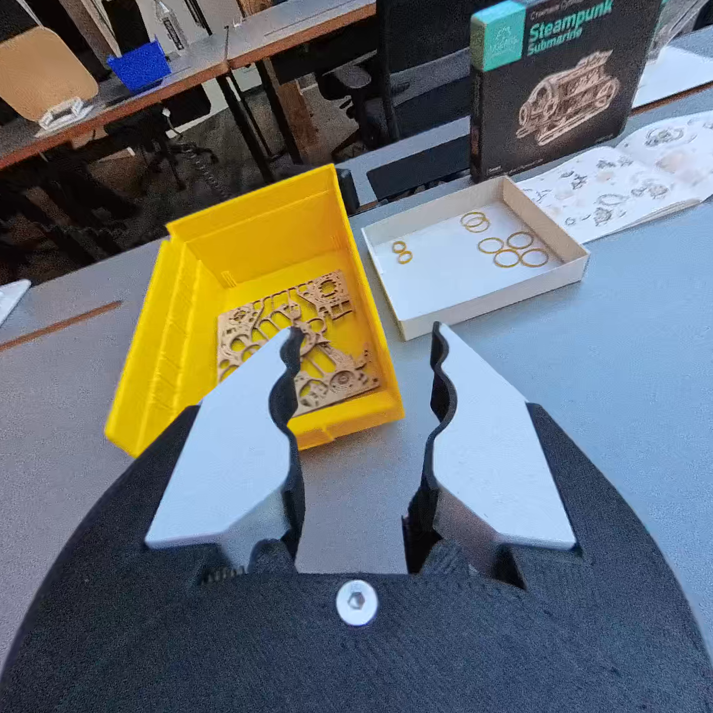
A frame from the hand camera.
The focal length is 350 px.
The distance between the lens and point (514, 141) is 430 millimetres.
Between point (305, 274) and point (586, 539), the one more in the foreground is point (586, 539).
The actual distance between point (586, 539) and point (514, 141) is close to 501 millimetres.
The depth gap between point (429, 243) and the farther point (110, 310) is 141 millimetres.
